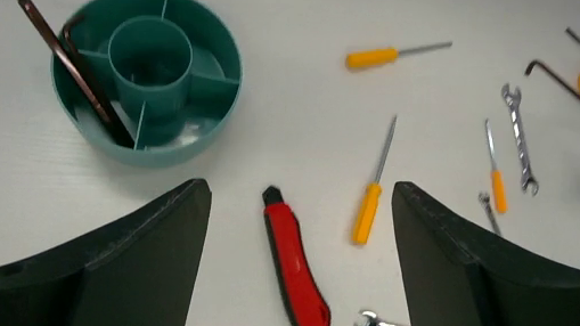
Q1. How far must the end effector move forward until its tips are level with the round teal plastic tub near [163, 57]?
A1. 21.7 cm

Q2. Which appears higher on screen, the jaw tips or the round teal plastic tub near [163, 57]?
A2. the round teal plastic tub near [163, 57]

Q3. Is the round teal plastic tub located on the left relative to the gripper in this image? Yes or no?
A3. yes

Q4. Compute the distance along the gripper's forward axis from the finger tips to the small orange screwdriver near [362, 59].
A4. 31.4 cm

